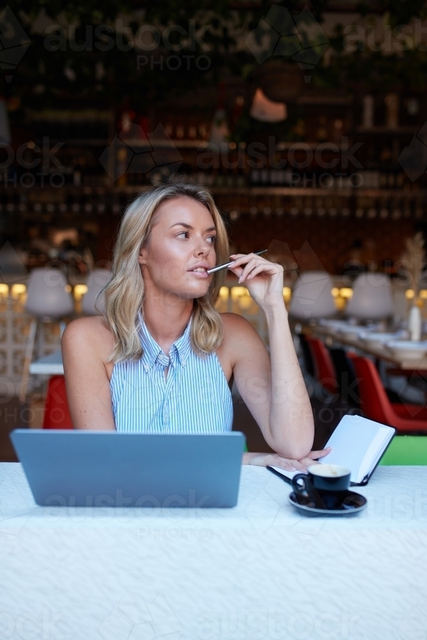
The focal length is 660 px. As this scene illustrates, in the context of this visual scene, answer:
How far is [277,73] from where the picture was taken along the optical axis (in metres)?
4.40

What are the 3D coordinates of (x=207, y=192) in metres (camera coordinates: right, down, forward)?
(-0.02, -0.32, 1.70)

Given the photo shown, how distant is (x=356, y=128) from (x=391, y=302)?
123 inches

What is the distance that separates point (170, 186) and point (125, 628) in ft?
3.49

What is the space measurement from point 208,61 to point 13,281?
2.54 meters

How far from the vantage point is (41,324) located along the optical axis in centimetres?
577

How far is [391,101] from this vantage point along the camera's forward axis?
7.74 meters

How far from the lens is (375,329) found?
189 inches

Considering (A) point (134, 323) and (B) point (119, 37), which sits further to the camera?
(B) point (119, 37)

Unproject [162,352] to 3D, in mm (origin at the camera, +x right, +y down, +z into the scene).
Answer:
(-121, 77, 1577)

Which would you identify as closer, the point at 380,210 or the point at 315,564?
the point at 315,564

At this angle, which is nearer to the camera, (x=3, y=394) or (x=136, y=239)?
(x=136, y=239)

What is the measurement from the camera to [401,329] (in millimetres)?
4813

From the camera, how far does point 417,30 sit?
7.01 metres

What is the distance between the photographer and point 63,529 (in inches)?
34.3

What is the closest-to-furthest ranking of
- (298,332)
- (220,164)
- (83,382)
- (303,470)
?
1. (303,470)
2. (83,382)
3. (298,332)
4. (220,164)

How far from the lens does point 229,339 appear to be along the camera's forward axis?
1.68m

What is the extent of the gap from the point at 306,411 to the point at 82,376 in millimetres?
504

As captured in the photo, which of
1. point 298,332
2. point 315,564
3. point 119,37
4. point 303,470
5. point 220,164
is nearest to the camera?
point 315,564

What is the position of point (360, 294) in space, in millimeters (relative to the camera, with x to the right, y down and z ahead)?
(1195, -203, 5400)

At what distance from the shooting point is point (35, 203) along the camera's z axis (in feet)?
24.9

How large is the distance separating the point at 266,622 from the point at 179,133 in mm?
7419

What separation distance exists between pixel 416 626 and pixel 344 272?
23.0 ft
